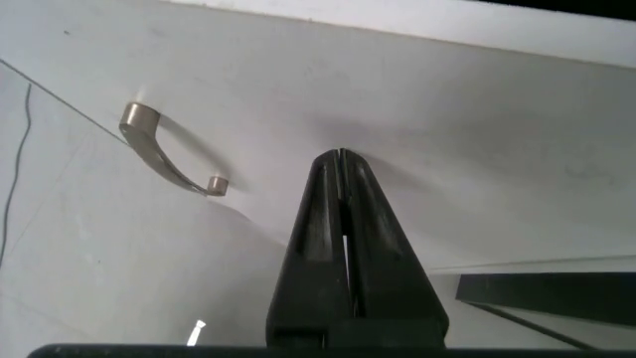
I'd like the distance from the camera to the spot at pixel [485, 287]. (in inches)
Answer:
about 28.2in
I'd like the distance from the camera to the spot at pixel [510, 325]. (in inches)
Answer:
about 34.7in
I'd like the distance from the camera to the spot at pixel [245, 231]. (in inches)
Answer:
about 37.9in
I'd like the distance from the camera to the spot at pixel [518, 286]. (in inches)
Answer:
about 23.0in
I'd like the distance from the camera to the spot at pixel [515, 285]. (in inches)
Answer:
about 23.5in
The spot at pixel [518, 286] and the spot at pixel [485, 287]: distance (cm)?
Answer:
about 14.0cm
